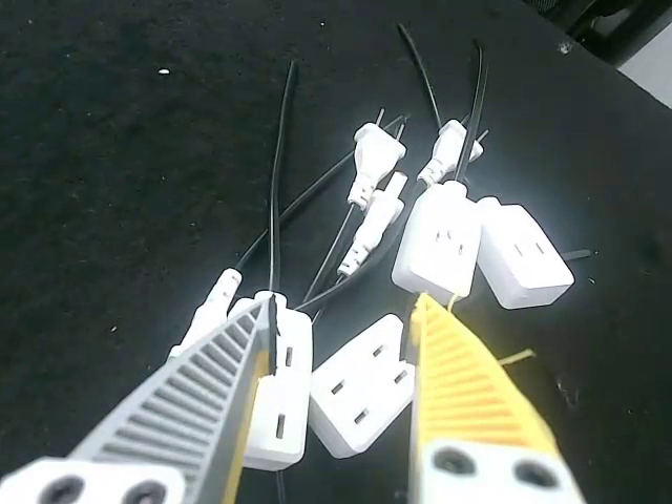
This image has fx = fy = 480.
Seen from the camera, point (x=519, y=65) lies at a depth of 33.4 cm.
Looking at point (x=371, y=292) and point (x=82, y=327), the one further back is point (x=371, y=292).
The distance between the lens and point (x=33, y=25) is 21.2 cm.
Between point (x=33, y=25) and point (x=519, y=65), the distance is 29.3 cm.
